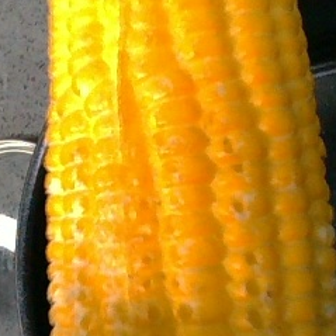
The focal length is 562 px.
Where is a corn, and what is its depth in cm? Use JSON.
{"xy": [189, 239], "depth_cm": 7.8}
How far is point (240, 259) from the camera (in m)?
0.078
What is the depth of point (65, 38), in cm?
9.2
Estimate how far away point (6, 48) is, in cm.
30.1
